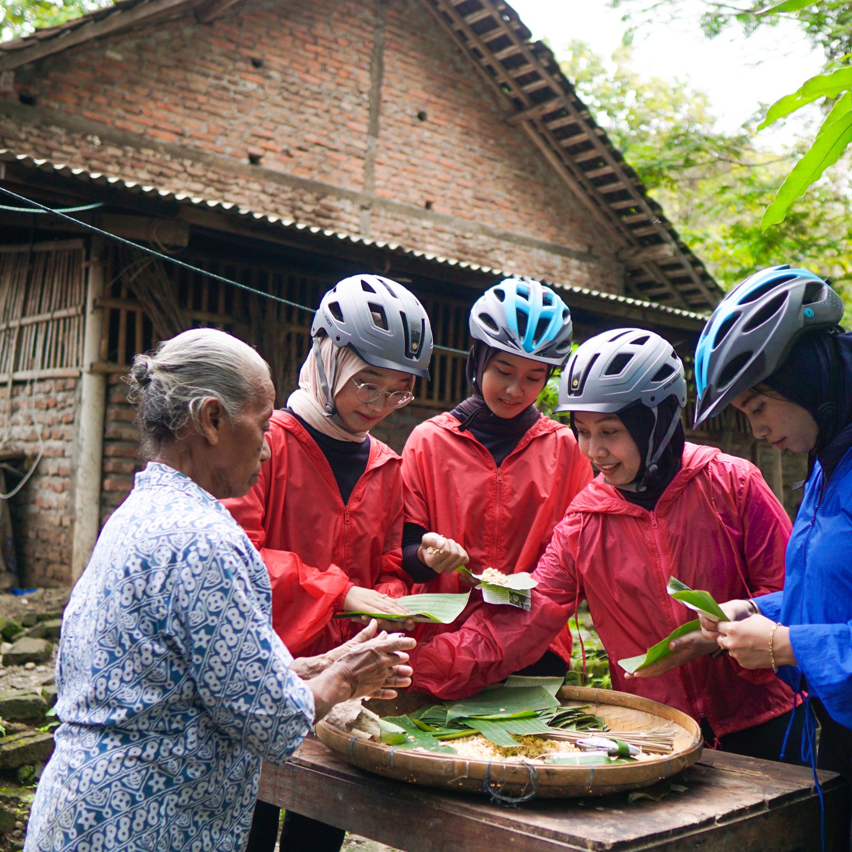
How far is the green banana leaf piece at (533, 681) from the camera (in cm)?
273.6
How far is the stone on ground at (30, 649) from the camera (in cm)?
686.3
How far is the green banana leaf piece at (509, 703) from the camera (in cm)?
258.8
